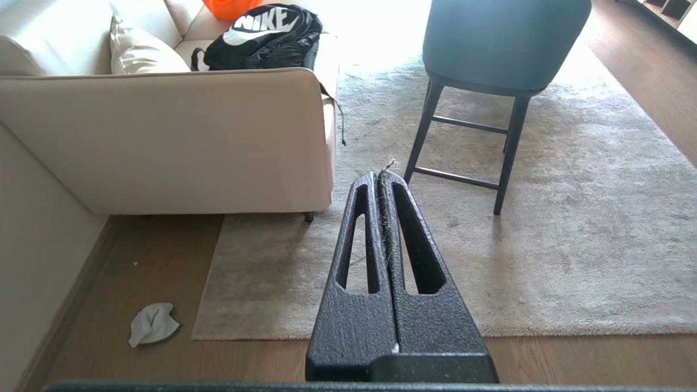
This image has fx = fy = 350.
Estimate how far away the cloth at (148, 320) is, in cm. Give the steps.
Actual size: about 11.9 cm
Edges: (144, 307), (157, 342)
Size in pixels = sqrt((157 - 144)^2 + (342 - 307)^2) = 37 px
Depth = focal length * actual size / size in pixels = 350 * 11.9 / 37 = 112.6 cm
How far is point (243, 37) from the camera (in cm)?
120.9
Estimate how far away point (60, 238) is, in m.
1.10
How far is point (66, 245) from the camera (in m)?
1.12
